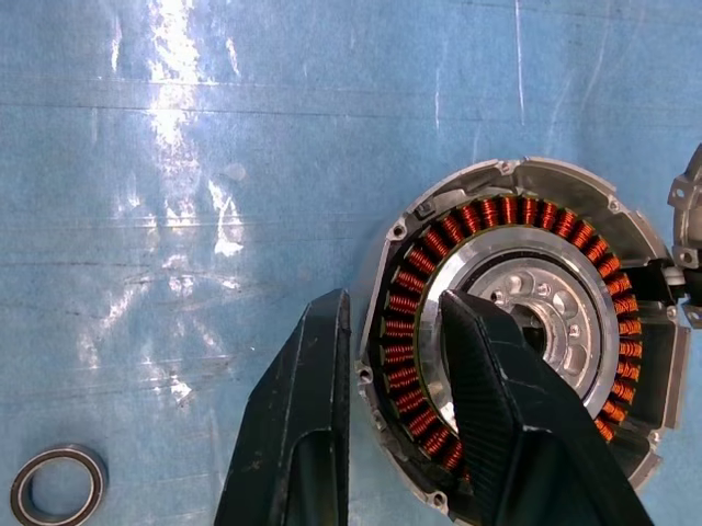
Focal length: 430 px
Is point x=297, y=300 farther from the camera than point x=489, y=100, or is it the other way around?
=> Point x=489, y=100.
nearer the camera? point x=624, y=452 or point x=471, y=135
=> Point x=624, y=452.
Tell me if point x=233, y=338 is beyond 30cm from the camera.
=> No.
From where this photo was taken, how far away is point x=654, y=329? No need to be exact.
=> 12cm.
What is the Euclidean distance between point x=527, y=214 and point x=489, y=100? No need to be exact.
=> 7cm.
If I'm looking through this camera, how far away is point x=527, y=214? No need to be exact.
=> 11cm.
